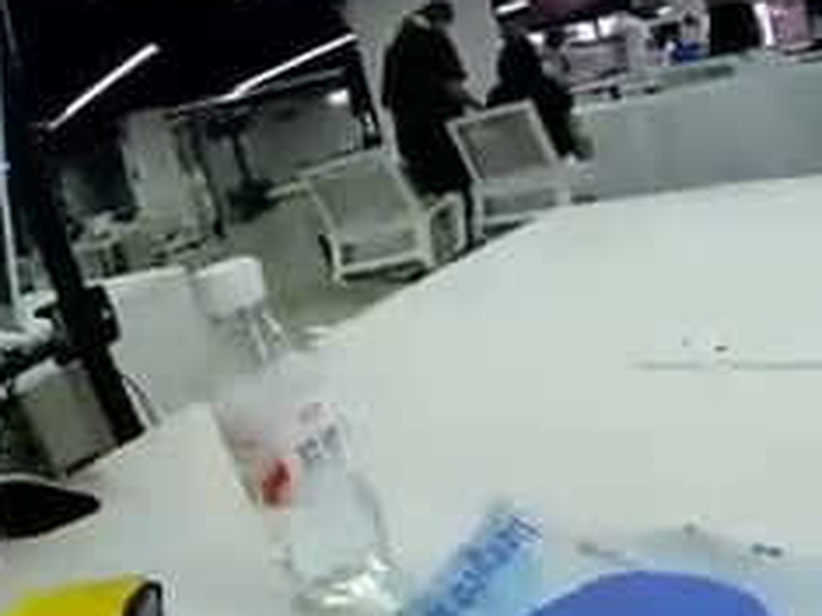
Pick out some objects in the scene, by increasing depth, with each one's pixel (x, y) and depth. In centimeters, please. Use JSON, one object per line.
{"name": "clear plastic bottle", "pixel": [285, 439], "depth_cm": 31.3}
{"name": "white office chair", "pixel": [512, 162], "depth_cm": 318.4}
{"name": "white office chair", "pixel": [372, 218], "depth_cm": 327.1}

